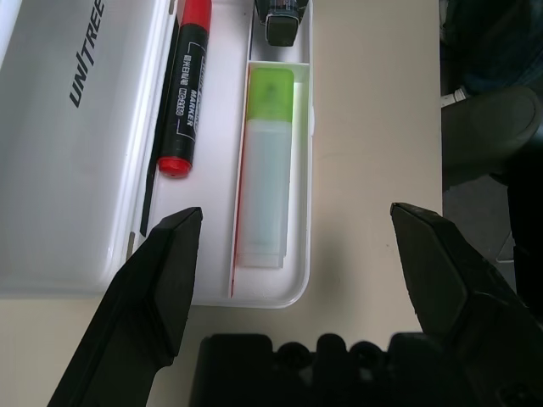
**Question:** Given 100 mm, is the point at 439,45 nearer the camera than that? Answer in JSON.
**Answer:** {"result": false}

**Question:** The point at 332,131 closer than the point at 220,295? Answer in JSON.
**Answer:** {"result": false}

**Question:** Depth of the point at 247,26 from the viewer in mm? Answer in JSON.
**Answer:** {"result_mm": 212}

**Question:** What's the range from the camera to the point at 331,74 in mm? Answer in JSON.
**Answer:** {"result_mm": 209}

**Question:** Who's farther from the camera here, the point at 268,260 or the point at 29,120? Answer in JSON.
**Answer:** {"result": "point at 268,260"}

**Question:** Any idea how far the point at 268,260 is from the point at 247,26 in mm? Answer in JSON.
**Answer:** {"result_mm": 150}

